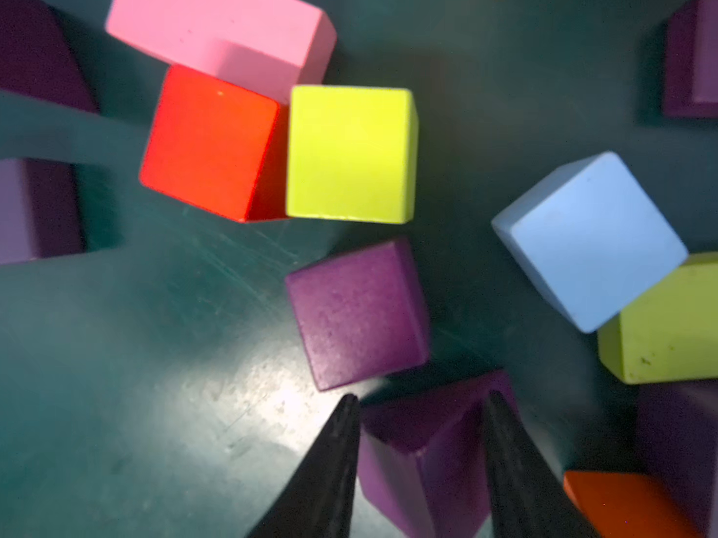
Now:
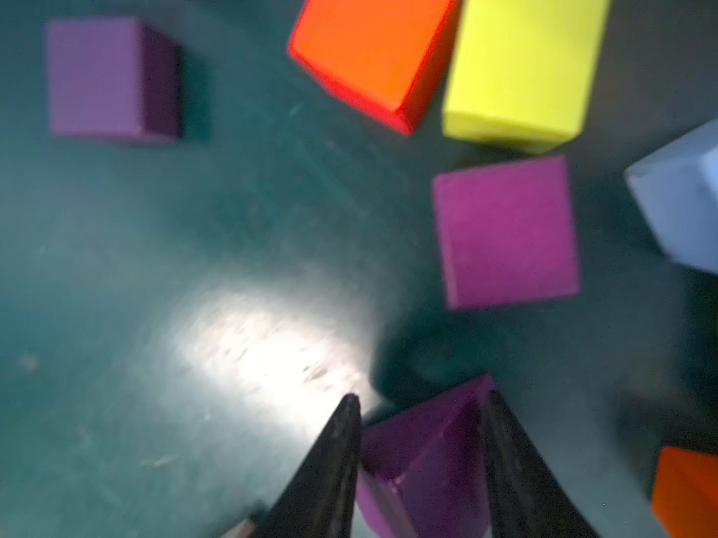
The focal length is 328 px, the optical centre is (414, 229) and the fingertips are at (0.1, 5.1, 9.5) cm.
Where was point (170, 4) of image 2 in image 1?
[61, 127]
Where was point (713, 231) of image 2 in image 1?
[542, 286]
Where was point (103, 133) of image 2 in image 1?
[4, 263]
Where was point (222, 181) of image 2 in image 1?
[129, 282]
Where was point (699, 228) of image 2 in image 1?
[537, 282]
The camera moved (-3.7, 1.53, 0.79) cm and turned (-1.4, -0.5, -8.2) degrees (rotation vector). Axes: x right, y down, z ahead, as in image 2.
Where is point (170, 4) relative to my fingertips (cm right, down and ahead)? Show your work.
In image 1: (61, 127)
Lens distortion: small
Without the rotation = (61, 127) rotated by (1.4, 0.5, 8.2) degrees = (82, 70)
Disparity in x = 82 - 170 = -88 px
Pixels from centre = 82 - 414 = -332 px
Depth = (focal length * move right - pixels from centre * move ahead) / disparity = (328 * (-3.7) - (-332) * 0.79) / (-88) = (-1213.6 - (-262.28)) / (-88) = -951.32 / (-88) = 10.8 cm
Right of the camera ~ -8.1 cm
Down from the camera ~ -6.9 cm
From the fingertips = (right, down, depth) - fingertips = (-8.1, -6.9, 10.8) - (0.1, 5.1, 9.5) = (-8.2, -12.0, 1.3) cm
Between the fingers? no
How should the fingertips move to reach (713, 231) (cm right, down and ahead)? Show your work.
In image 1: (542, 286)
Lens distortion: small
Without the rotation = (542, 286) rotated by (1.4, 0.5, 8.2) degrees = (536, 296)
Disparity in x = 536 - 713 = -177 px
Pixels from centre = 536 - 414 = 122 px
Depth = (focal length * move right - pixels from centre * move ahead) / disparity = (328 * (-3.7) - 122 * 0.79) / (-177) = (-1213.6 - 96.38) / (-177) = -1309.98 / (-177) = 7.4 cm
Right of the camera = (x - centre x) * depth / focal length = (713 - 414) * 7.4 / 328 = 6.7 cm
Down from the camera = (y - centre y) * depth / focal length = (231 - 229) * 7.4 / 328 = 0.0 cm
From the fingertips = (right, down, depth) - fingertips = (6.7, 0.0, 7.4) - (0.1, 5.1, 9.5) = (6.6, -5.1, -2.1) cm
Between the fingers? no
